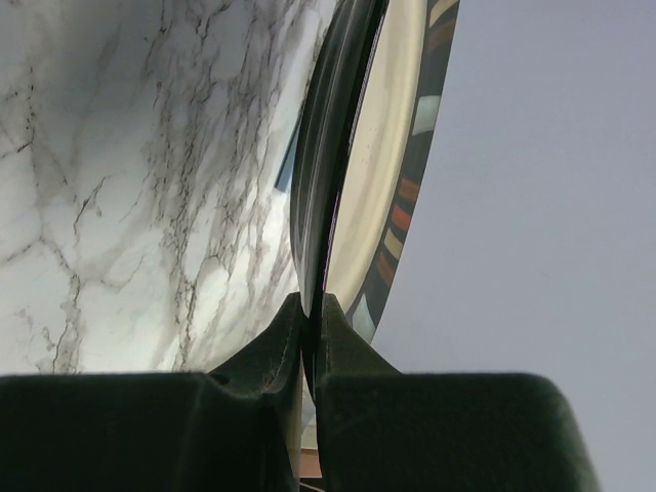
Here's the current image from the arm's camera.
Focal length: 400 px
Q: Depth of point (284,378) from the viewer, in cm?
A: Approximately 7.5 cm
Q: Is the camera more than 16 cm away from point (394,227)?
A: Yes
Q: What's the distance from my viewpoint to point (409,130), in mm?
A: Approximately 250 mm
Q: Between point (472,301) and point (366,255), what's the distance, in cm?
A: Approximately 45.8 cm
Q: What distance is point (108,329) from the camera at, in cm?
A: Approximately 22.7 cm
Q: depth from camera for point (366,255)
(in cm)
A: Approximately 23.7 cm
